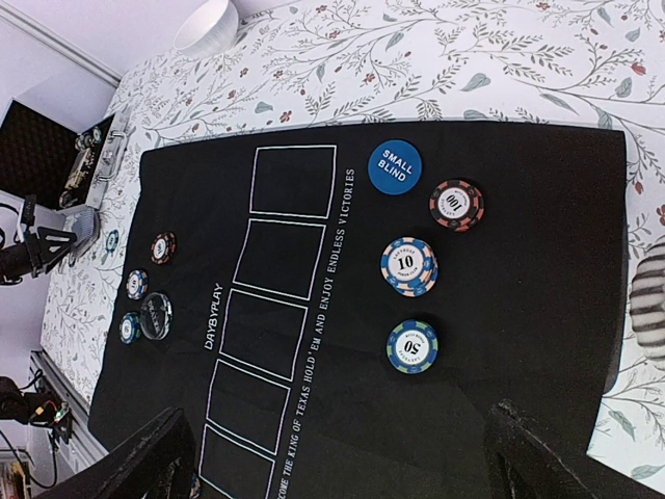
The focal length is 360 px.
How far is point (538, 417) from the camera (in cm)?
20.7
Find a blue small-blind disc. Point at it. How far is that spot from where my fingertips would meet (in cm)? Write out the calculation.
Where the fingertips would meet: at (339, 429), depth ≈ 9.3 cm
Blue small-blind disc: at (394, 167), depth ≈ 29.9 cm
Forward = object depth − fingertip depth = 29.9 − 9.3 = 20.6 cm
Right of the fingertips ≈ 5.0 cm
Down from the fingertips ≈ -12.1 cm
Distance = √(forward² + right² + down²) = √(20.6² + 5.0² + (-12.1)²) = 24.4 cm
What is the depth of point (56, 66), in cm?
59.7
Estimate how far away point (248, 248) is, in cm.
36.3
